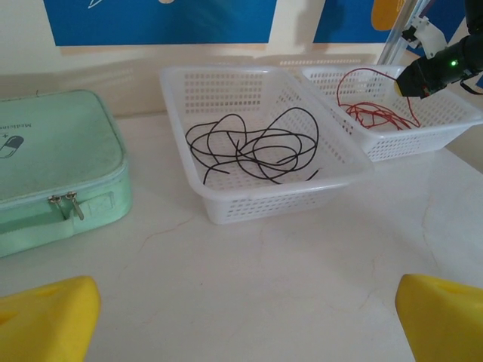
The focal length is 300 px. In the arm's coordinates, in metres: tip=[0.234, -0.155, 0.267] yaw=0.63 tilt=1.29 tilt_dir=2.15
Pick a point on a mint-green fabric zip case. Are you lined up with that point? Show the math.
Mint-green fabric zip case: pixel (66, 188)
Where the gripper would land if it went straight down: below the image
Gap right in the image ≈ -0.175 m
Gap up in the image ≈ 0.192 m
Image right, in the arm's axes = (cos(yaw), sin(yaw)) = (cos(0.63), sin(0.63)) = (0.808, 0.589)
Image up, in the arm's axes = (-sin(yaw), cos(yaw)) = (-0.589, 0.808)
Move = gap right × image right + gap up × image up = -0.175 × (0.808, 0.589) + 0.192 × (-0.589, 0.808) = (-0.254, 0.052) m
New position = tip + move = (0.234, -0.155) + (-0.254, 0.052) = (-0.020, -0.103) m
Distance to move = √((-0.254)² + 0.052²) = 0.259 m
Lined up (within 0.02 m)? 0.259 ≥ 0.02, so no
